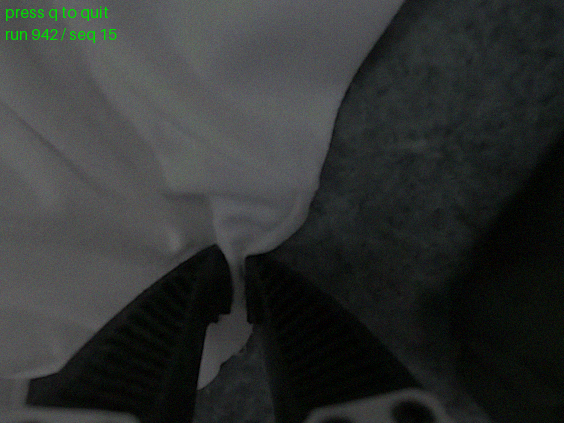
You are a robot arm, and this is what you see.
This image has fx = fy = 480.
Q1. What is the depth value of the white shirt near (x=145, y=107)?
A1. 10.3 cm

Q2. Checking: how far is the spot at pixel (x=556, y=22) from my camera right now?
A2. 10.0 cm

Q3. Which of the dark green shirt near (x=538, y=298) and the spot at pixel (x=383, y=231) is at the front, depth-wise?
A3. the dark green shirt near (x=538, y=298)

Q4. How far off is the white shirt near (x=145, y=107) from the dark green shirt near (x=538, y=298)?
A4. 8.7 cm

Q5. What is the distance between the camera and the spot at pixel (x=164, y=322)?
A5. 9.4 cm

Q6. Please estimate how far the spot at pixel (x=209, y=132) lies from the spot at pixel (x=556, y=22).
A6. 7.6 cm

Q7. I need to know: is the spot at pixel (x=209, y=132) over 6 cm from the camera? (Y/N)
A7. Y

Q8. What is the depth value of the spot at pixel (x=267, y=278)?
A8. 10.9 cm

